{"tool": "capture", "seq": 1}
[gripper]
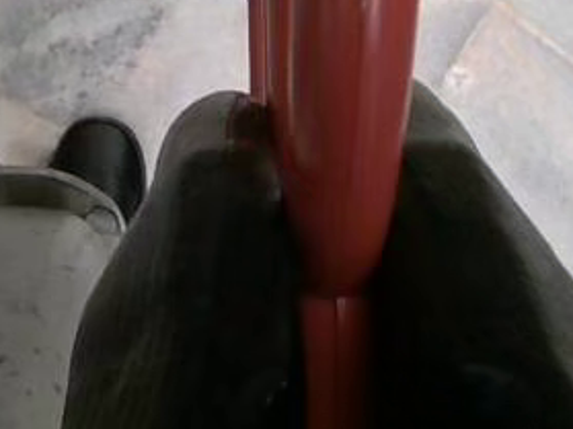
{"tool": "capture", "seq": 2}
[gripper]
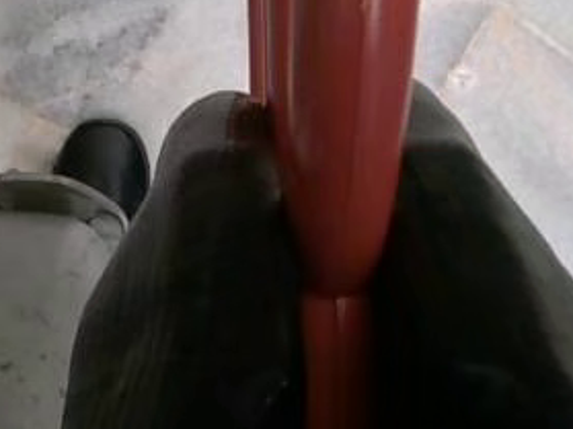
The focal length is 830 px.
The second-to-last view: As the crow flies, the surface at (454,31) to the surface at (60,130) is 0.307m.
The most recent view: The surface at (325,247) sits 0.064m from the camera.
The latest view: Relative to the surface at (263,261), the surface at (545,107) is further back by 0.601m.
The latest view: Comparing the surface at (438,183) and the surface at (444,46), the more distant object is the surface at (444,46).
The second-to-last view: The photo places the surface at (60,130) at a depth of 0.616m.
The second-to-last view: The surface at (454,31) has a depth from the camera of 0.640m.
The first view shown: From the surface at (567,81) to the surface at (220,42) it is 0.267m.
